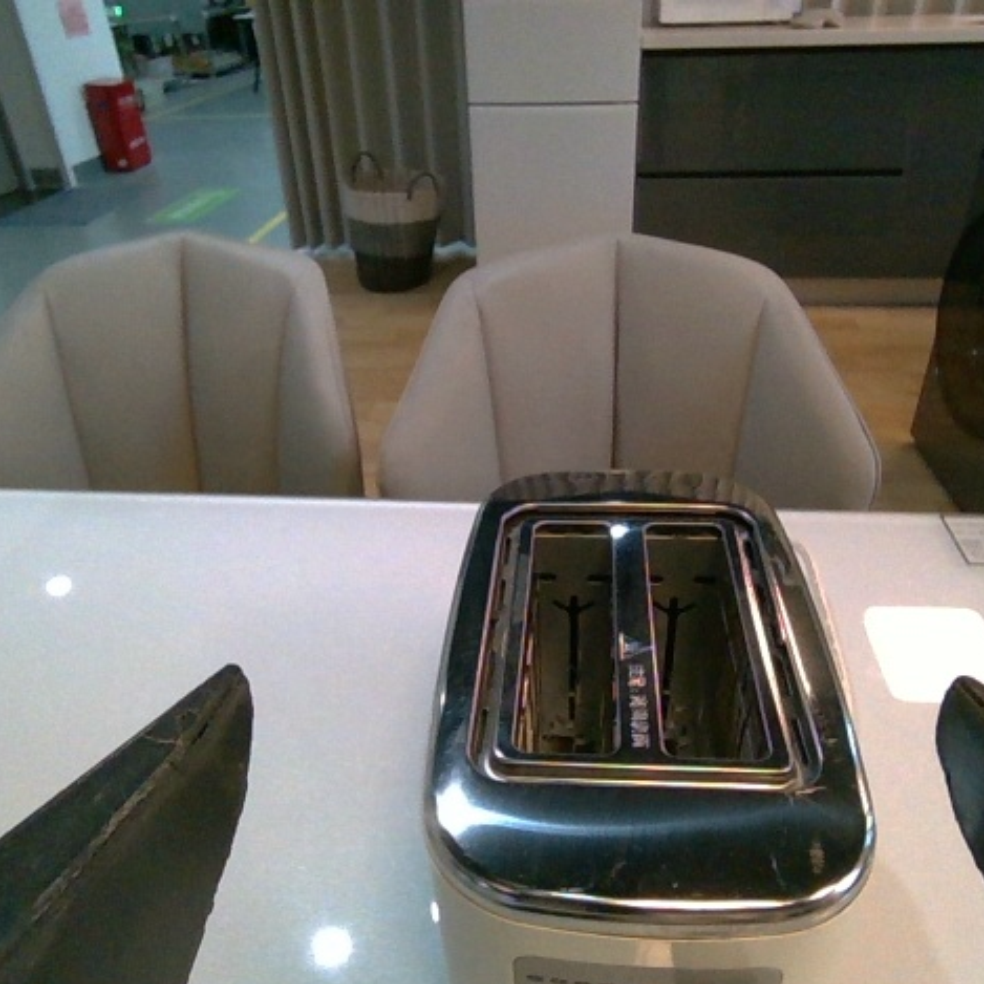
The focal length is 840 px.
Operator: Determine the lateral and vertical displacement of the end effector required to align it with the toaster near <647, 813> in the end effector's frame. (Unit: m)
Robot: 0.031 right and 0.148 down
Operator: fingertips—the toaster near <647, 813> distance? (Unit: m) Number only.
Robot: 0.186
